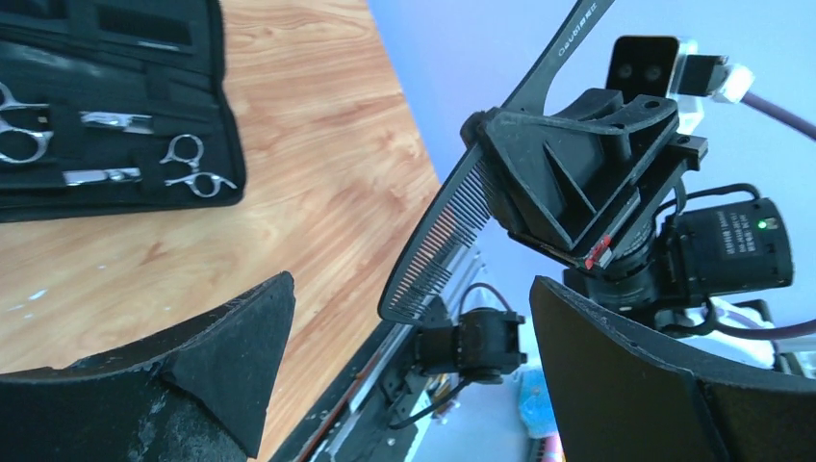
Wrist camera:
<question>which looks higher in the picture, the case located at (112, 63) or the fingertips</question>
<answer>the case located at (112, 63)</answer>
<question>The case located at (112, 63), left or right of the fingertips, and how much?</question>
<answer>left by 23.0 centimetres</answer>
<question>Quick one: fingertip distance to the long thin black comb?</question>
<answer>5.0 centimetres</answer>
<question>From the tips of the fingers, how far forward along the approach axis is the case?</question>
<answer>21.7 centimetres</answer>
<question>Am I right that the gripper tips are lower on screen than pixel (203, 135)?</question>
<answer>yes</answer>
